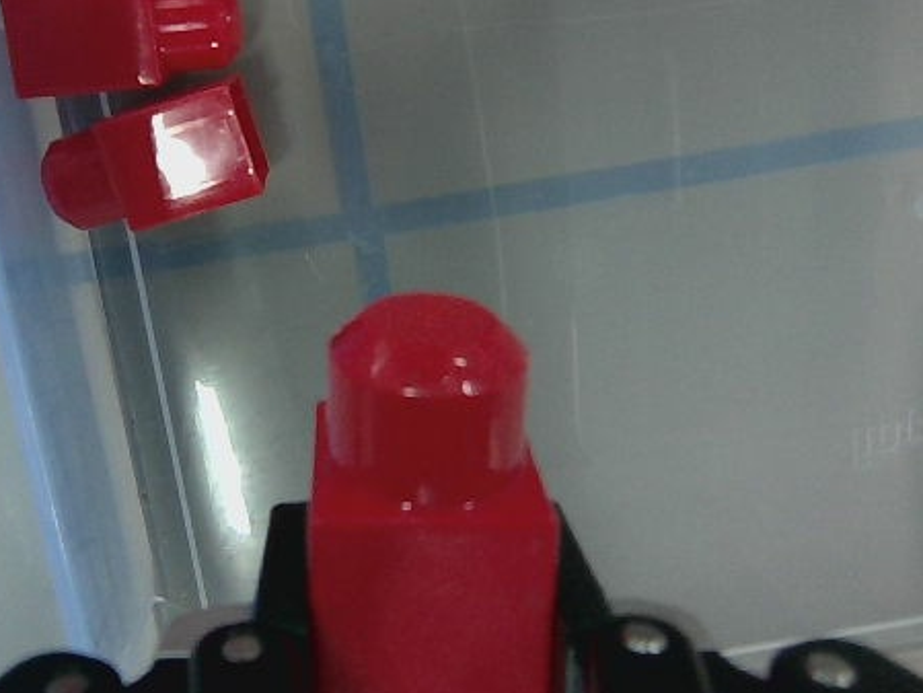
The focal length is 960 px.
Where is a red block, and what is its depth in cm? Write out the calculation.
Pixel: (432, 523)
Opposite edges: (311, 504), (547, 499)
Apparent size = sqrt((547 - 311)^2 + (504 - 499)^2) = 236 px
Physical size: about 3.1 cm
Depth = focal length * physical size / apparent size = 960 * 3.1 / 236 = 12.6 cm
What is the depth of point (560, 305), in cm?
31.5
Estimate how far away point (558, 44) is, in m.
0.292
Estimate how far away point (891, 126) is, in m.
0.305
